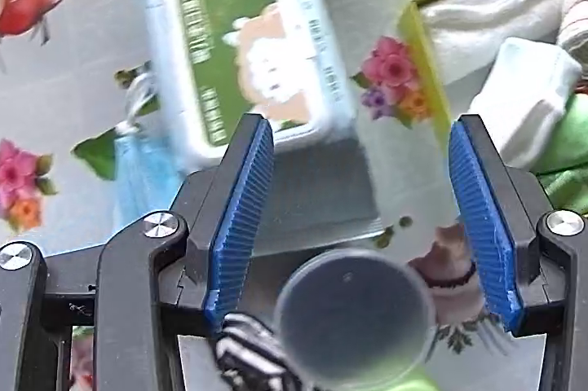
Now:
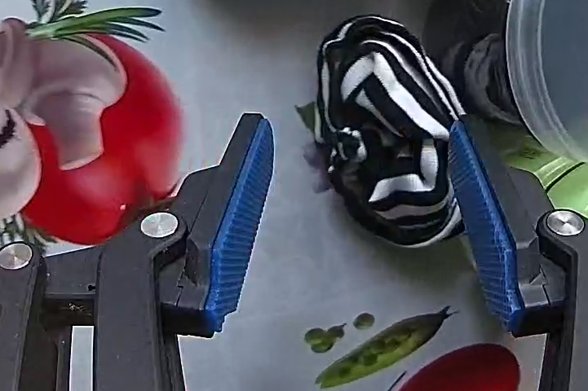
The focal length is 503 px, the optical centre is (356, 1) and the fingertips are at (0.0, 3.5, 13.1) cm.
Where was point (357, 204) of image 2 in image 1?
out of view
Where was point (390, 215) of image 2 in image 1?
out of view
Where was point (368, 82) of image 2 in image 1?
[227, 351]
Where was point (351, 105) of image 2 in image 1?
[224, 361]
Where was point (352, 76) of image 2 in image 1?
[220, 347]
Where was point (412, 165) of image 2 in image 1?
[268, 387]
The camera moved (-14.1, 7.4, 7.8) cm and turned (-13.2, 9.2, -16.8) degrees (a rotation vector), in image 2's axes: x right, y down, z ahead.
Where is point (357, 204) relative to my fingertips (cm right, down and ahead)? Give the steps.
Same point in image 1: out of view, so can't triangulate
Depth ≈ 14.4 cm
Right of the camera ≈ 0.0 cm
Down from the camera ≈ 6.2 cm
Offset = (right, down, depth) - fingertips = (0.0, 6.2, 14.4) - (0.0, 3.5, 13.1) = (0.0, 2.7, 1.3) cm
Between the fingers? no
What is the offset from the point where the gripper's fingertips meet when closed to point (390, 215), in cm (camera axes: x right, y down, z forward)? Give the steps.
Same point in image 1: out of view, so can't triangulate
Depth ≈ 14.2 cm
Right of the camera ≈ 1.0 cm
Down from the camera ≈ 6.5 cm
Offset = (right, down, depth) - fingertips = (1.0, 6.5, 14.2) - (0.0, 3.5, 13.1) = (1.0, 3.0, 1.1) cm
Between the fingers? no
